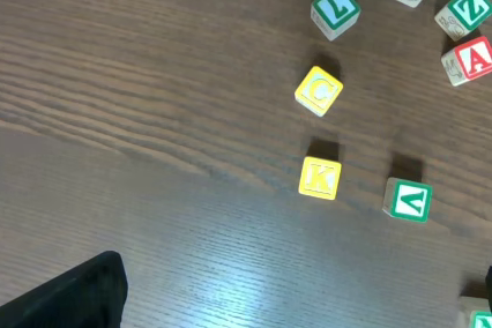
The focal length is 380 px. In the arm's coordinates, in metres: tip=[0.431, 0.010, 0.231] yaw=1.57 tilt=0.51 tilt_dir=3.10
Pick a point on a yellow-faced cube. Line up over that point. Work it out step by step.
Yellow-faced cube: pixel (321, 170)
Spot straight below the gripper: (295, 193)
Error right in the picture ≈ 0.021 m
Error up in the picture ≈ 0.022 m
Picture right, in the arm's axes = (cos(yaw), sin(yaw)) = (cos(1.57), sin(1.57)) = (0.001, 1.000)
Picture up, in the arm's axes = (-sin(yaw), cos(yaw)) = (-1.000, 0.001)
Move = error right × picture right + error up × picture up = 0.021 × (0.001, 1.000) + 0.022 × (-1.000, 0.001) = (-0.022, 0.021) m
Target = tip + move = (0.431, 0.010) + (-0.022, 0.021) = (0.409, 0.031) m
Distance to move = √((-0.022)² + 0.021²) = 0.030 m
Lined up already (within 0.02 m)? 0.030 ≥ 0.02, so no
